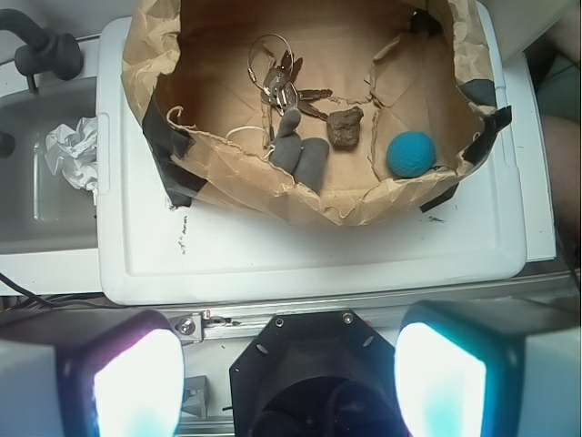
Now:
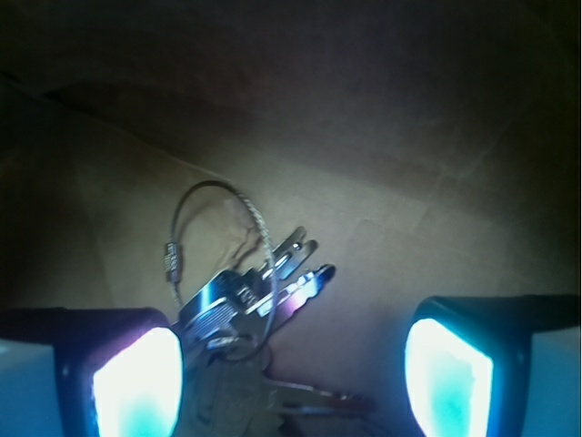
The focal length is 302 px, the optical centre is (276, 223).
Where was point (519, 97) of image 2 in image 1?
out of view
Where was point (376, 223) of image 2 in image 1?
[309, 39]
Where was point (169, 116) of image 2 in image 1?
[229, 32]
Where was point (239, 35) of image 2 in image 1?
out of view
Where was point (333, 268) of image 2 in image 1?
[302, 57]
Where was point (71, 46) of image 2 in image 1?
[200, 13]
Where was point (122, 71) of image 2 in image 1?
[211, 20]
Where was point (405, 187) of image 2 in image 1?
[313, 24]
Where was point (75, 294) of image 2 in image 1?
[223, 101]
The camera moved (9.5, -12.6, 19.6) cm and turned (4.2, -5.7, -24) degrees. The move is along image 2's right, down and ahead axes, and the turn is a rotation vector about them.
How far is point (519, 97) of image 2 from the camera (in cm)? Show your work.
In image 1: out of view, so can't triangulate
Estimated depth ≈ 6.8 cm
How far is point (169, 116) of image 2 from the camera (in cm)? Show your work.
In image 1: (229, 32)
Lens distortion: small
With the camera's turn undone = (229, 32) rotated by (-4.2, 5.7, 24) degrees = (334, 64)
Shift in x = 334 − 169 = 165 px
Pixels from centre = 334 − 276 = 58 px
Depth = (focal length × move right − pixels from centre × move ahead) ÷ shift = (302 × 9.5 − 58 × 19.6) ÷ 165 = (2869 − 1136.8) ÷ 165 = 1732.2 ÷ 165 = 10.5 cm
